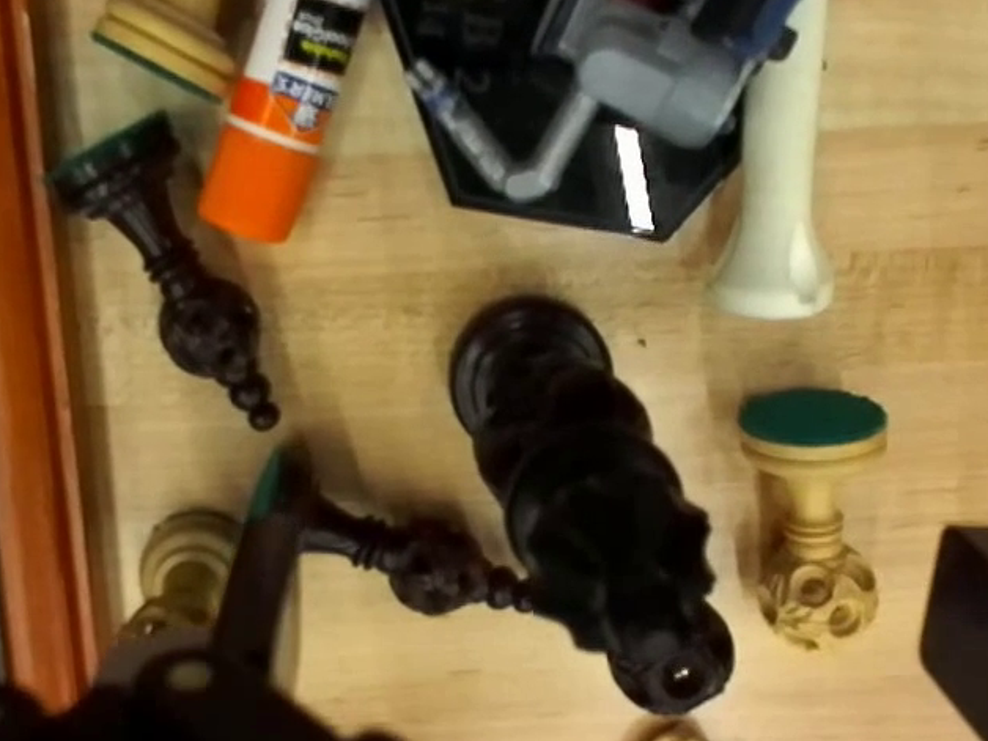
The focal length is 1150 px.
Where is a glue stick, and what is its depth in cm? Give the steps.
Location: (263, 181)
Edges: (257, 30), (348, 61)
Apparent size = √((348 - 257)² + (61 - 30)²) = 96 px
Actual size ≈ 1.8 cm
Depth = focal length · actual size / apparent size = 1150 · 1.8 / 96 = 21.6 cm
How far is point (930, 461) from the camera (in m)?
0.27
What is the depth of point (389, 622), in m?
0.28
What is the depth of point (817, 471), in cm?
23.7
